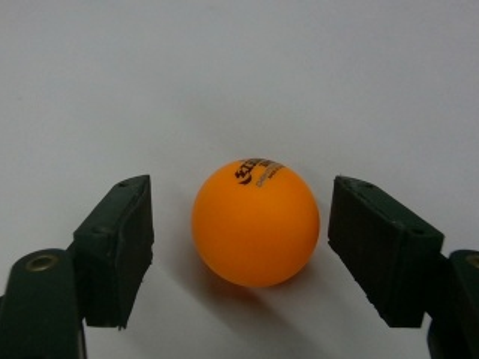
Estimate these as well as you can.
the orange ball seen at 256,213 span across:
3.8 cm
